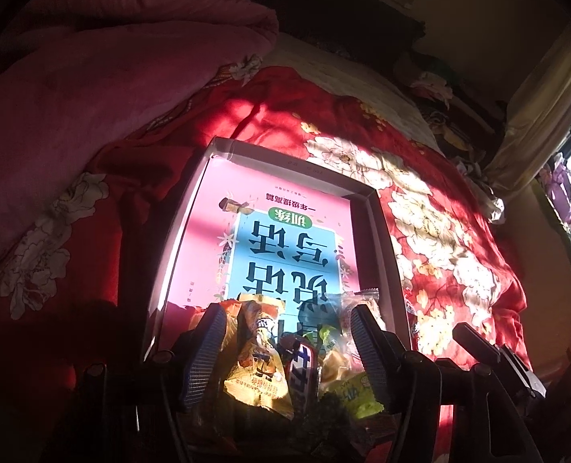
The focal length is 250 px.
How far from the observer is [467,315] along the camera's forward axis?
27.3cm

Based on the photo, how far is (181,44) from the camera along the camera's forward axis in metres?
0.33

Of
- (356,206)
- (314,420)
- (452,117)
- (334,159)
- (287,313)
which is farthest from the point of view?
(452,117)

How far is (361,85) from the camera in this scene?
87.5cm

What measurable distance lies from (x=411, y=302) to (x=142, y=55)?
1.654ft

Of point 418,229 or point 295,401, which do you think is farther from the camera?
point 418,229

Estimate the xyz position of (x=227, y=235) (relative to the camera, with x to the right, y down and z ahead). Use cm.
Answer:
(-5.4, 0.3, 22.7)

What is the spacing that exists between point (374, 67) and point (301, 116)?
5.353ft

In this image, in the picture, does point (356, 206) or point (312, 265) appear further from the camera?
point (356, 206)

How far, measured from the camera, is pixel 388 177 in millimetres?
394

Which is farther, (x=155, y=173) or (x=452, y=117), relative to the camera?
(x=452, y=117)

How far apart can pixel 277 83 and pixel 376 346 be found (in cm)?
53.4

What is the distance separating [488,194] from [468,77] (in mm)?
987

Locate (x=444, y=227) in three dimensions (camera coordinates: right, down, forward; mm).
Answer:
(279, -11, 374)

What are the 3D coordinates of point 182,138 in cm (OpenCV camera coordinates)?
(-12.4, -11.3, 26.7)

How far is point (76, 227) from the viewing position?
0.585 feet

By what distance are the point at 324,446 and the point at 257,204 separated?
8.95 inches

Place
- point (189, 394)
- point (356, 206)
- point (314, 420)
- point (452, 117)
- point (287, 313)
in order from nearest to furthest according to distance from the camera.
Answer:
point (189, 394) → point (314, 420) → point (287, 313) → point (356, 206) → point (452, 117)

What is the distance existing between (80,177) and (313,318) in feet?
0.92

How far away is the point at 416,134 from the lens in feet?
2.41

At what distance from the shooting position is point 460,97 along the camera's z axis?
47.93 inches

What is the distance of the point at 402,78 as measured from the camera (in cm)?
135.0

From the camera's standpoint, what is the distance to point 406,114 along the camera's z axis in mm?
857
